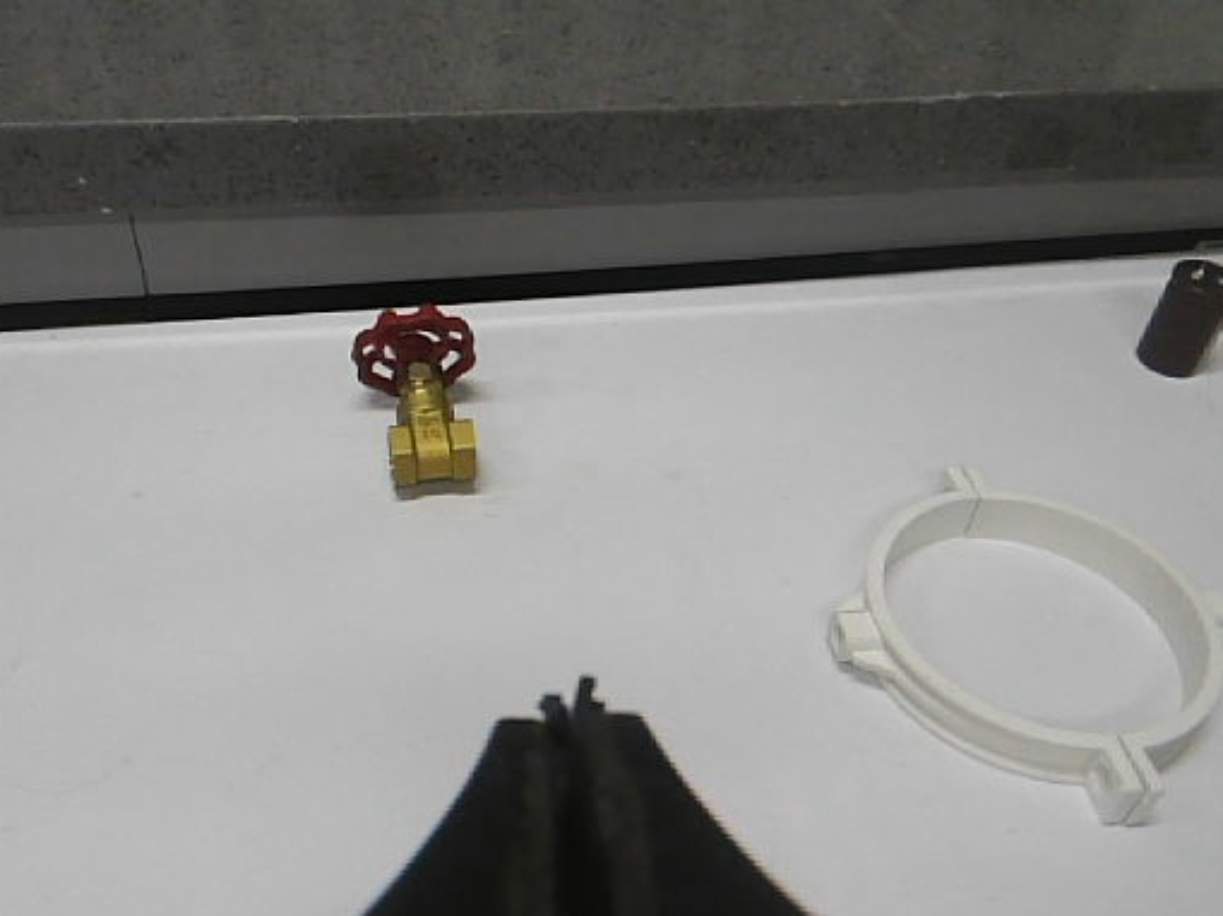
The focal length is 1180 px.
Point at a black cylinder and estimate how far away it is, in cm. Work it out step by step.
Position in the image: (1192, 311)
Edges: (1159, 303), (1217, 332)
Size in the image = sqrt((1217 - 1159)^2 + (332 - 303)^2) = 65 px
Actual size: about 2.9 cm
Depth = focal length * actual size / size in the image = 1180 * 2.9 / 65 = 52.6 cm
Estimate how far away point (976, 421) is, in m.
0.522
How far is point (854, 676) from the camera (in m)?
0.416
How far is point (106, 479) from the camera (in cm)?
47.0
